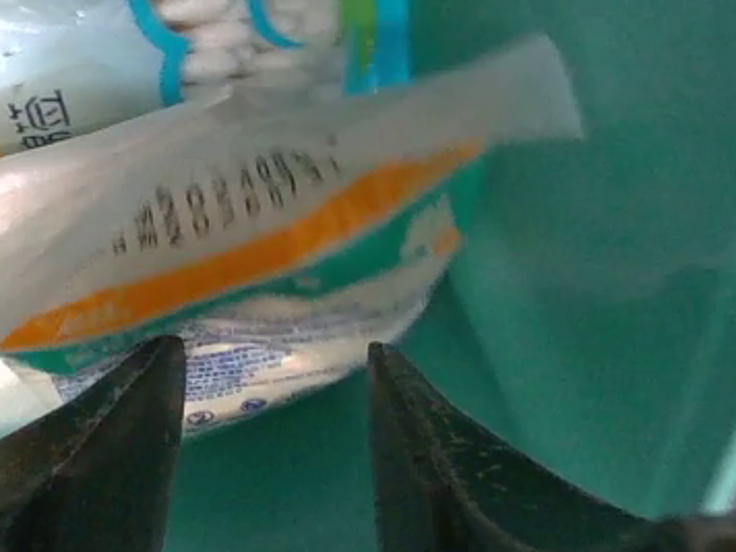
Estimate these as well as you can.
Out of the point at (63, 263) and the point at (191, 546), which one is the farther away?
the point at (191, 546)
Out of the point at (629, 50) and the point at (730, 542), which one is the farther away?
the point at (629, 50)
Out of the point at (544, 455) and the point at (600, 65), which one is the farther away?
the point at (544, 455)
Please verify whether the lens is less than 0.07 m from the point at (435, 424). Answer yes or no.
no
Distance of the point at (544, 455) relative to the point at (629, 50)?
0.085 m
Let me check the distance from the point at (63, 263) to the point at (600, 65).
0.083 m
